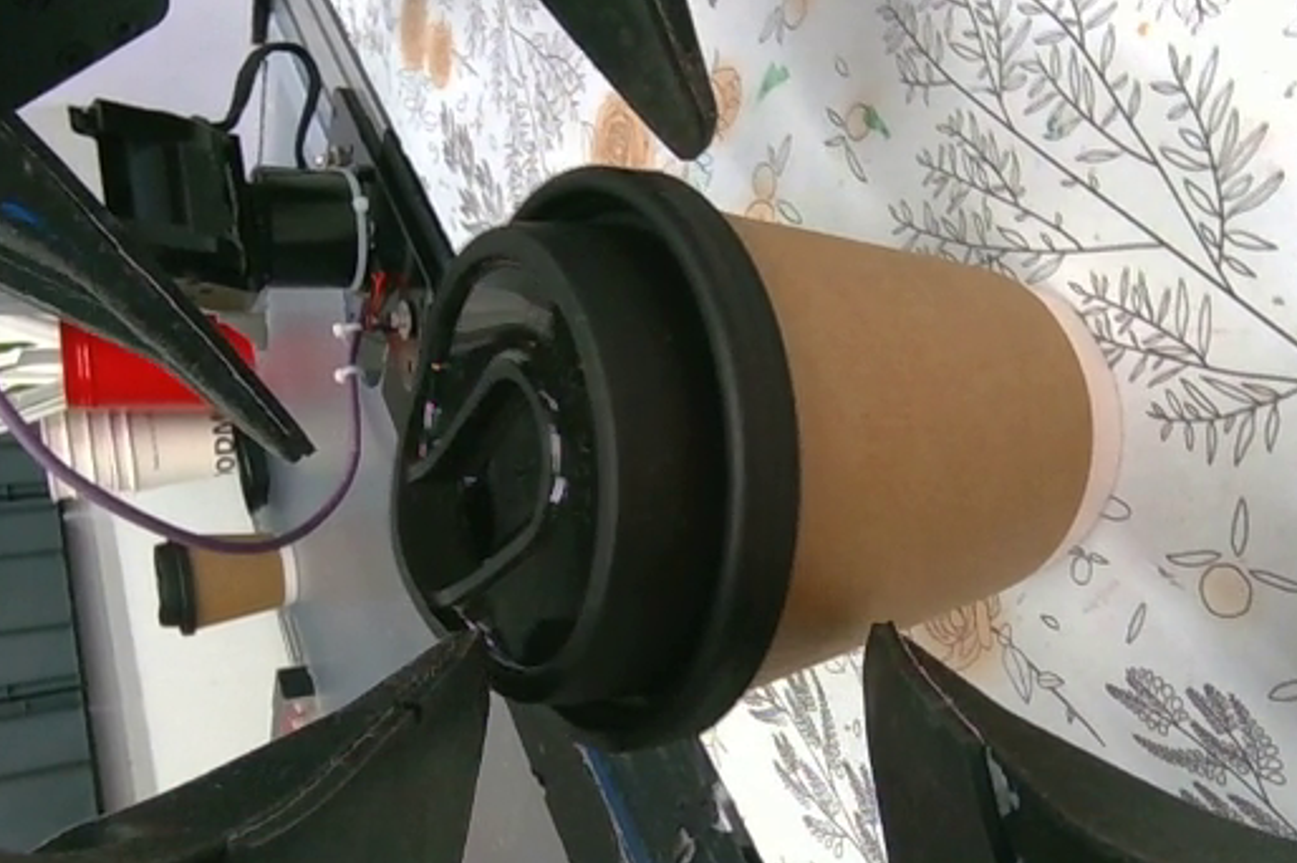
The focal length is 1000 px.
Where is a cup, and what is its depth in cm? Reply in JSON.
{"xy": [710, 445], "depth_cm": 12.4}
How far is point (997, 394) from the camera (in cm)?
15.7
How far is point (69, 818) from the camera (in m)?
2.09
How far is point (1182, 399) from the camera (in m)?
0.17
